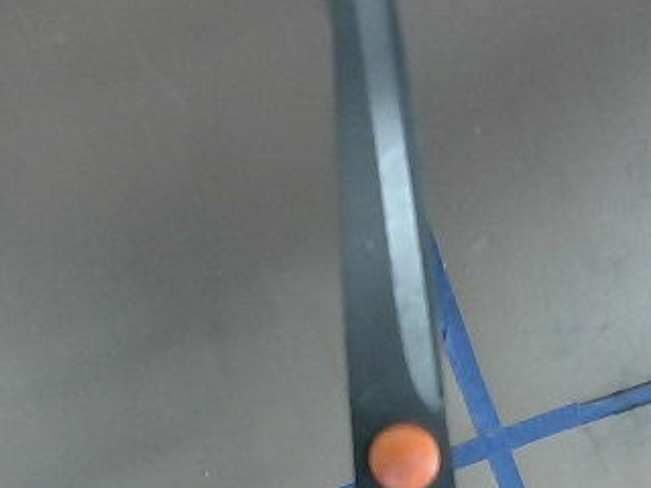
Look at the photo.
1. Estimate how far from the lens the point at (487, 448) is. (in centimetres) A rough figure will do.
38 centimetres
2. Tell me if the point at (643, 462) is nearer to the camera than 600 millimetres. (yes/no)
Yes
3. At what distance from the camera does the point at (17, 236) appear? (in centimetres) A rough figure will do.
38 centimetres
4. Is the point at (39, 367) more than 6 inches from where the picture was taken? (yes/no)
Yes
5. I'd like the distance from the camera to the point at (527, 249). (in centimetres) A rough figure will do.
38 centimetres
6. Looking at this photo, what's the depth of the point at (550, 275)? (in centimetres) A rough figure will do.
38 centimetres
